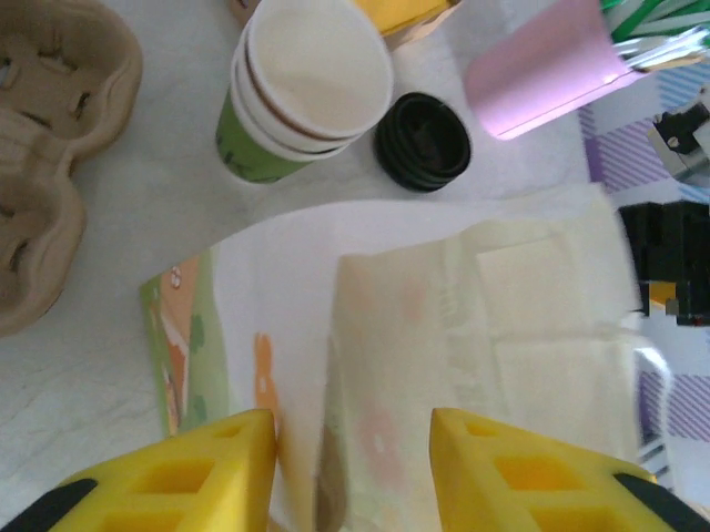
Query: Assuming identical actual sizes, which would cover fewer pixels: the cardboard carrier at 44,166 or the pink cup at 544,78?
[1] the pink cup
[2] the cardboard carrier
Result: 1
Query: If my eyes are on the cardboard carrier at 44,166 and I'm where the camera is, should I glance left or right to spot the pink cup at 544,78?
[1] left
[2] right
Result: 2
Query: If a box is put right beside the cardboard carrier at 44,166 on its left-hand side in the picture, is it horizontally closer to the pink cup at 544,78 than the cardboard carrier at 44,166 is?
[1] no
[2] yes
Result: 1
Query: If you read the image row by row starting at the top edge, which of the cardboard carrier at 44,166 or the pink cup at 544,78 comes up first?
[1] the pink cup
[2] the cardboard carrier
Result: 1
